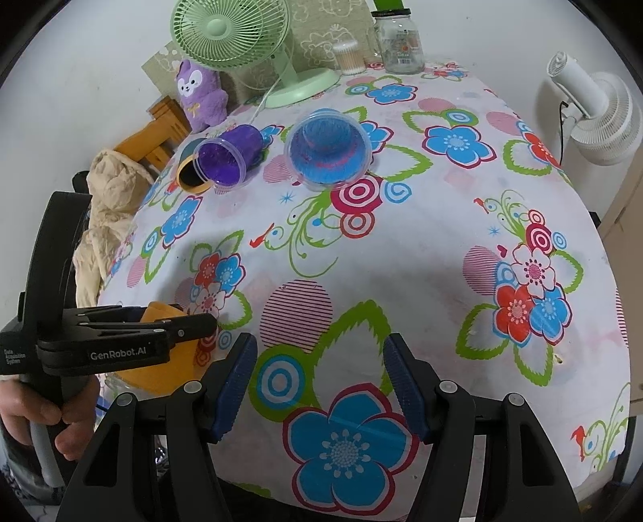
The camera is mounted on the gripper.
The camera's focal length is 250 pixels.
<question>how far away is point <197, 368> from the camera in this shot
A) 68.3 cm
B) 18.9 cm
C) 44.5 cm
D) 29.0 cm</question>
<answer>B</answer>
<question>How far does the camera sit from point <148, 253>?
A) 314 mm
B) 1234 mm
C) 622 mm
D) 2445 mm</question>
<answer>A</answer>
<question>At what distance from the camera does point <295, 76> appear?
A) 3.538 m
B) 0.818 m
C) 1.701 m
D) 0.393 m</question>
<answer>D</answer>
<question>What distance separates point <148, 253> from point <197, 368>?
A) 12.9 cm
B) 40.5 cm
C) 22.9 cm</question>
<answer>C</answer>
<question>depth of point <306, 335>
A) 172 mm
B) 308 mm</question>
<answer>A</answer>
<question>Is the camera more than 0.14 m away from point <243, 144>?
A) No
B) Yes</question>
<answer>B</answer>
